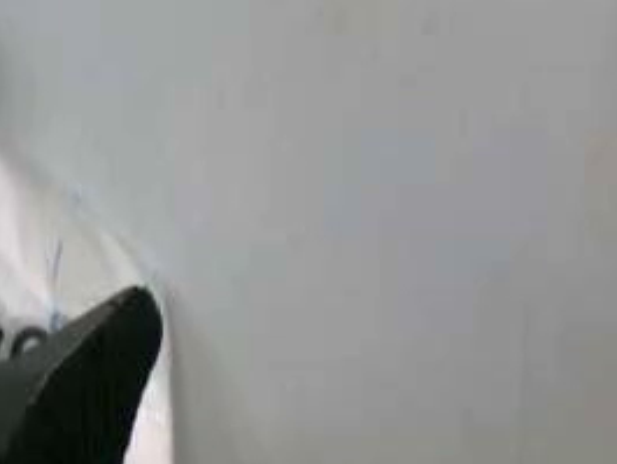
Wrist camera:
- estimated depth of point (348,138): 52.5 centimetres.
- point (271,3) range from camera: 51.6 centimetres.
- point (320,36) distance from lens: 52.0 centimetres.
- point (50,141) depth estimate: 51.0 centimetres.
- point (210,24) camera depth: 51.3 centimetres.
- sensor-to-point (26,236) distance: 48.7 centimetres.
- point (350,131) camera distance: 52.5 centimetres.
